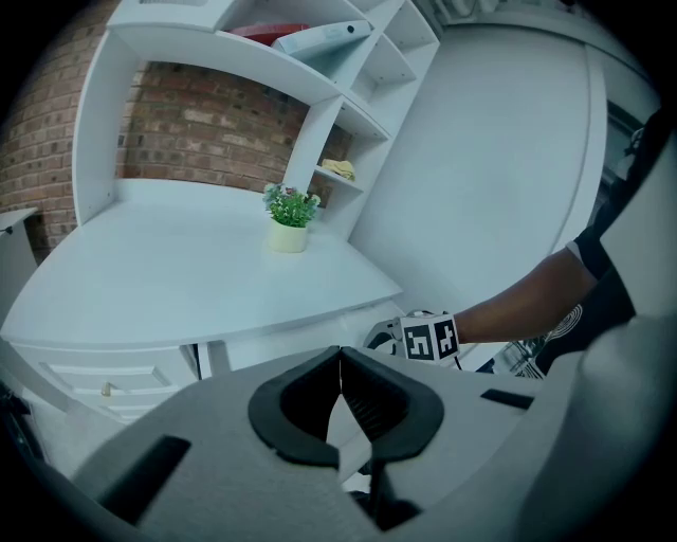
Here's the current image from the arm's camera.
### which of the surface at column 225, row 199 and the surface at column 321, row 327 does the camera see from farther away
The surface at column 225, row 199

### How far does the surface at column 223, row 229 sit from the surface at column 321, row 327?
40.4cm

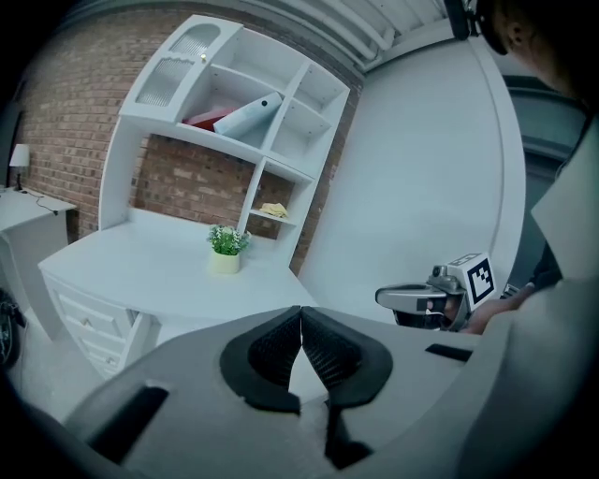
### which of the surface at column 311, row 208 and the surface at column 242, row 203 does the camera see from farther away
The surface at column 311, row 208

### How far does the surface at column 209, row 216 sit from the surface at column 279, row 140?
64.1cm

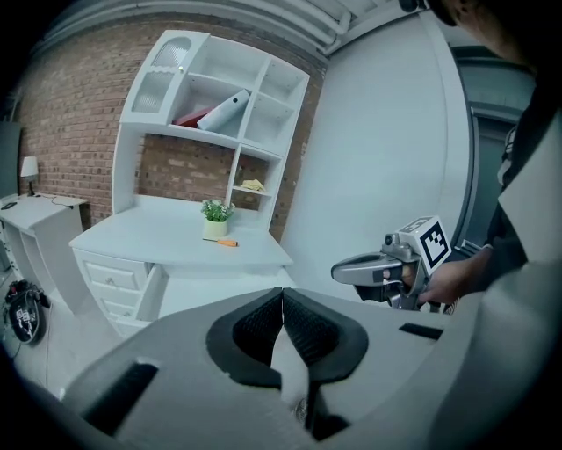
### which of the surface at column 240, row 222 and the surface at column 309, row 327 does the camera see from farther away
The surface at column 240, row 222

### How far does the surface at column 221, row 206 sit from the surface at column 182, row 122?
53.3cm

